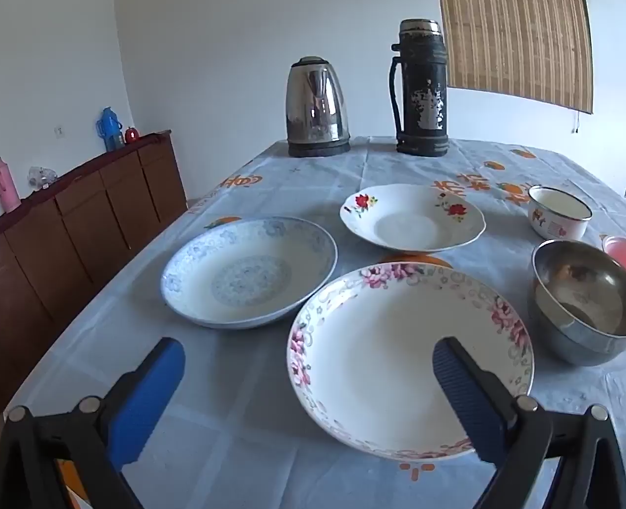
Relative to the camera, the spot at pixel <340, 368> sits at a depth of 0.207m.
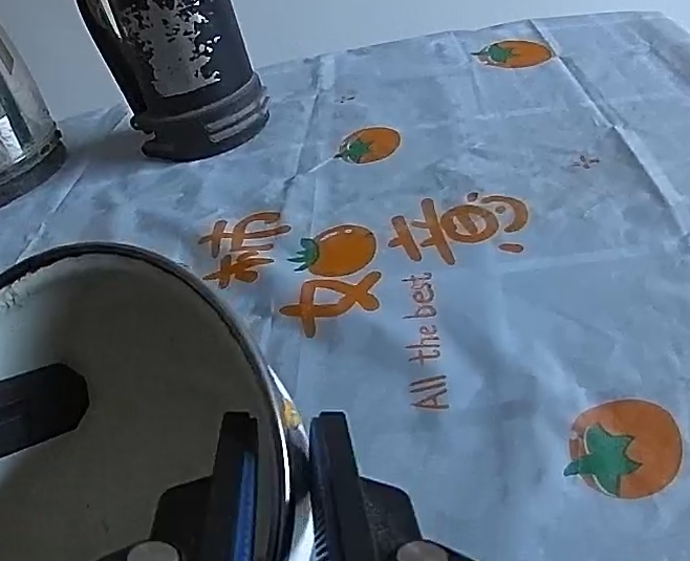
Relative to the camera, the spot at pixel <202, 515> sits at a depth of 0.092m.
